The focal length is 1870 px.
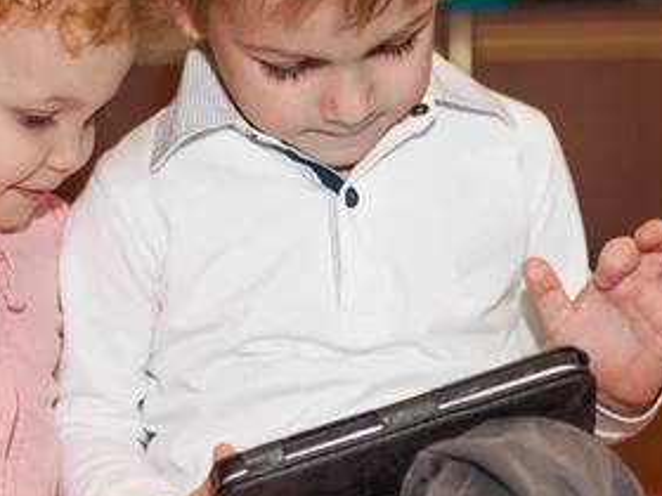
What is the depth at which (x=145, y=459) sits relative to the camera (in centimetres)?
117

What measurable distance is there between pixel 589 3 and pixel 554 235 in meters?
1.90

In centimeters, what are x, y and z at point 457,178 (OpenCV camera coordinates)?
(8, -4, 120)

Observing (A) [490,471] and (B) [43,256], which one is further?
(B) [43,256]

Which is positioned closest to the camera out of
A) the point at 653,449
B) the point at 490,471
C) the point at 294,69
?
the point at 490,471

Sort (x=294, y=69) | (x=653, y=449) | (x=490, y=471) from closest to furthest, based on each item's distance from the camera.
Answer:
1. (x=490, y=471)
2. (x=294, y=69)
3. (x=653, y=449)

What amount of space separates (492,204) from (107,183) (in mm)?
249

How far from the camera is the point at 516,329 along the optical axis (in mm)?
1240

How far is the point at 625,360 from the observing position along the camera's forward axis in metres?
1.13

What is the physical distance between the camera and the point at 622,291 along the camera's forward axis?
3.62 feet

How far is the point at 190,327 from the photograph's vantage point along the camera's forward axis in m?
1.17

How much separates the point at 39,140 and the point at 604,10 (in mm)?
2071

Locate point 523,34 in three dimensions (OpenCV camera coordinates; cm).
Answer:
(31, -34, 306)

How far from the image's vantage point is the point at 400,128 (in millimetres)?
1165

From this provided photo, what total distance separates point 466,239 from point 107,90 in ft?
0.81

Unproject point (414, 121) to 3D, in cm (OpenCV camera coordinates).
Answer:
(5, -8, 117)

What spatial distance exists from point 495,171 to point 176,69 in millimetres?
729

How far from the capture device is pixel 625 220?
3.06m

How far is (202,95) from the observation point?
1195mm

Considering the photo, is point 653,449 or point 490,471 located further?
point 653,449

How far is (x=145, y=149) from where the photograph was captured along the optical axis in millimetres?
1214

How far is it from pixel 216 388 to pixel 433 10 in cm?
27

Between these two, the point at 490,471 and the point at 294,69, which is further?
the point at 294,69
